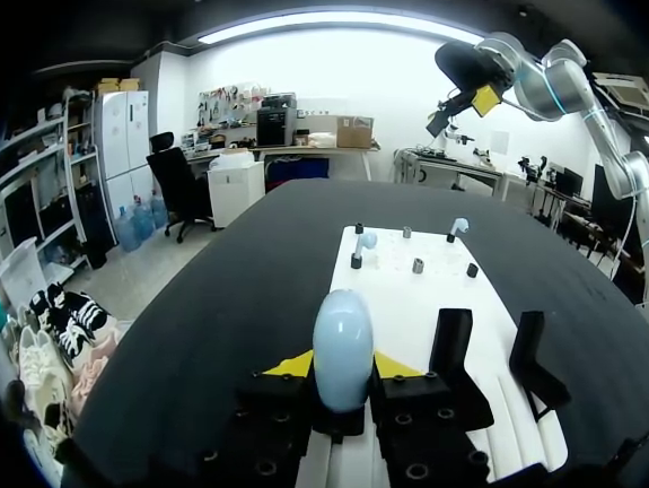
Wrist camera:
Operator: is the point at (193, 258) nearer to camera compared to the point at (329, 189)
(1) Yes (2) No
Robot: (1) Yes
Operator: Farther one, the point at (388, 205) or the point at (333, 167)?
(1) the point at (333, 167) (2) the point at (388, 205)
Robot: (1) the point at (333, 167)
Operator: camera to the point at (169, 407) distance pls
(1) 9.9 cm (2) 16.1 cm
Robot: (1) 9.9 cm
Operator: At what distance from the camera does the point at (496, 147) appear?
(1) 80.8 cm (2) 133.2 cm (3) 219.3 cm
Robot: (3) 219.3 cm
Operator: Depth of the point at (265, 70) from the viewer?
(1) 361.7 cm (2) 519.5 cm (3) 251.9 cm
Robot: (3) 251.9 cm
